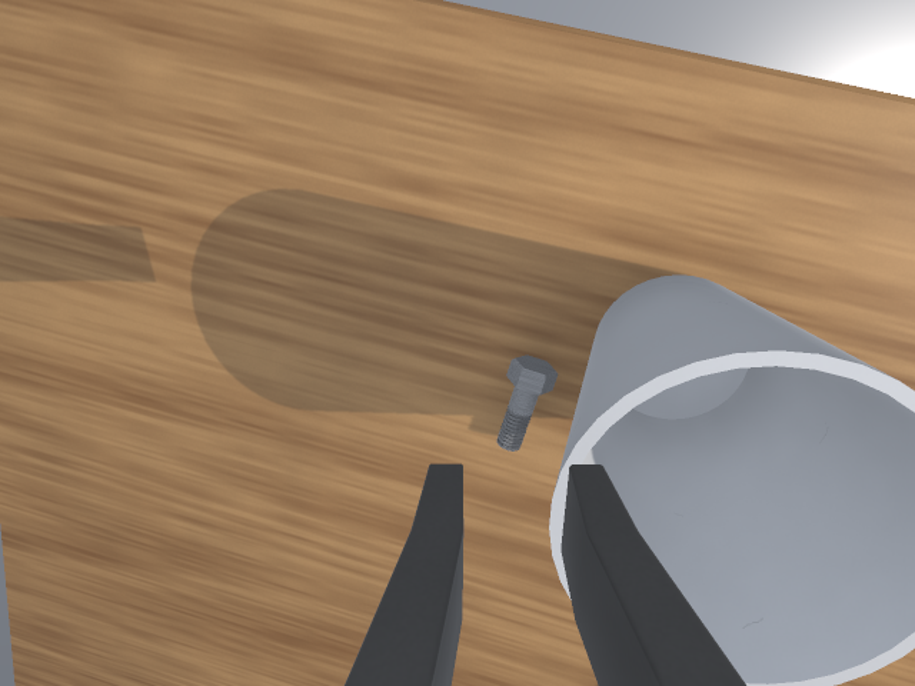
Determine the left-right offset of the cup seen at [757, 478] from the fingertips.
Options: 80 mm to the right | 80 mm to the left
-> 80 mm to the right
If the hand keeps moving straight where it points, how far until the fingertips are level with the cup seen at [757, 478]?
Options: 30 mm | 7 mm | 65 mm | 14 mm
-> 65 mm
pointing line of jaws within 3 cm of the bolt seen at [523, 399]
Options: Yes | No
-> No
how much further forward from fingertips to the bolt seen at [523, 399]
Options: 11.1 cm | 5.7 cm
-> 11.1 cm
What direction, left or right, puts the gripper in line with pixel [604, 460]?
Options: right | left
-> right
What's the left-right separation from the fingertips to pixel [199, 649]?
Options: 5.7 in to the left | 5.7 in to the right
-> 5.7 in to the left
